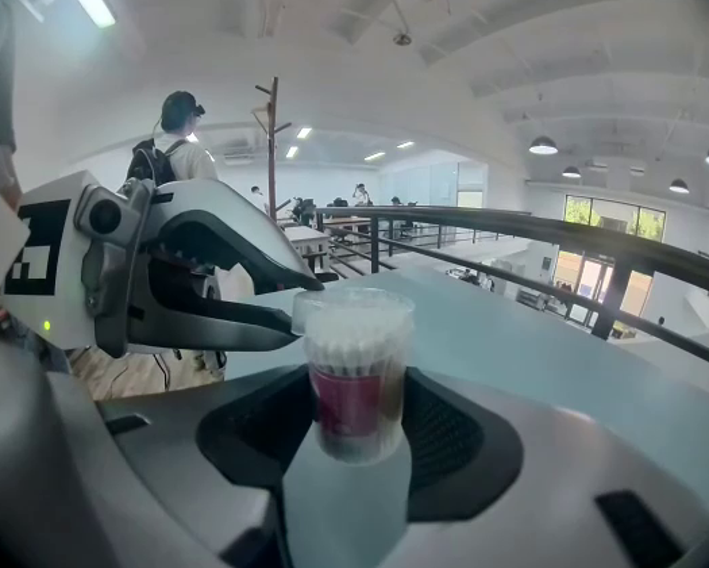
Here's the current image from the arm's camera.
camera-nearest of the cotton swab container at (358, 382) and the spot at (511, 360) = cotton swab container at (358, 382)
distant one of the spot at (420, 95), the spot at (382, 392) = spot at (420, 95)
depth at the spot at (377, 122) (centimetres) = 267
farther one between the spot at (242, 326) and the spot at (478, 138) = spot at (478, 138)
